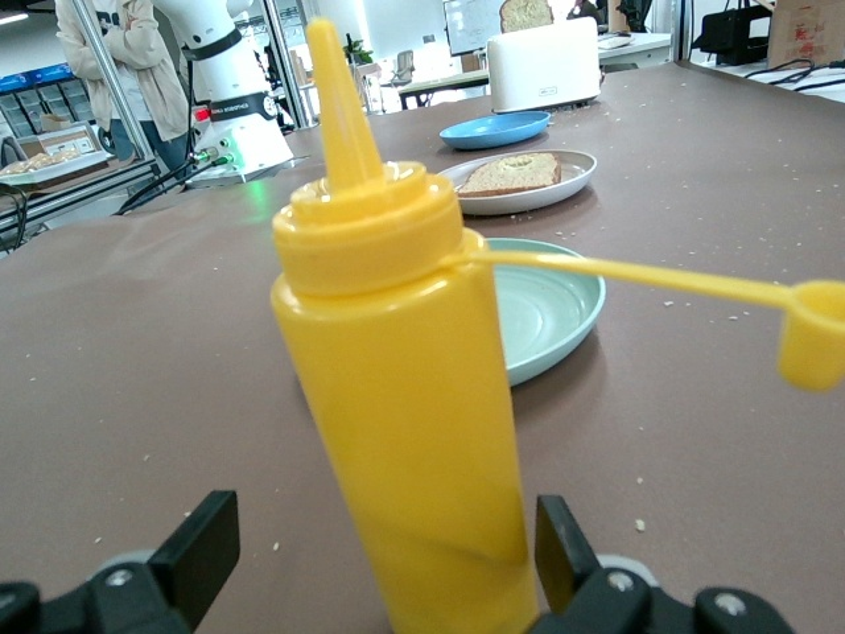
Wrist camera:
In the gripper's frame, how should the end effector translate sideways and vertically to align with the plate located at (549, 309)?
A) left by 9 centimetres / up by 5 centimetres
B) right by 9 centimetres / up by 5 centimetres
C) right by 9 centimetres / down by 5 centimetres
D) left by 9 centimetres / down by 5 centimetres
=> B
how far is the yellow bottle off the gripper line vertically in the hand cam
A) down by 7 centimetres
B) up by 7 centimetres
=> B
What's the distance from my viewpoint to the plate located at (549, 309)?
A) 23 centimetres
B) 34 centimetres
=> B
